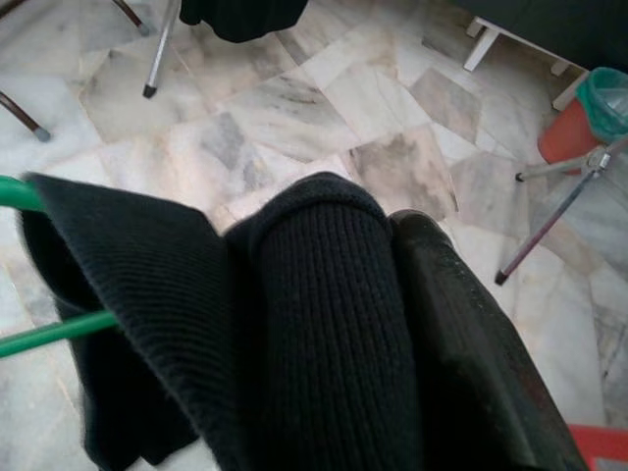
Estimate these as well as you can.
- How far is the surface at (427, 192) located from the black garment at (314, 323)?
- around 1181 millimeters
- What's the distance to the surface at (427, 192) from the camera position?
- around 1183 millimeters
- Could you estimate how far the black garment at (314, 323) is from the camera?
- around 58 millimeters
- How far does the camera sit from the surface at (482, 140)?
- around 1366 millimeters
- Tell me how far into the scene the surface at (173, 451) sits, measured from the camera.
- around 157 millimeters
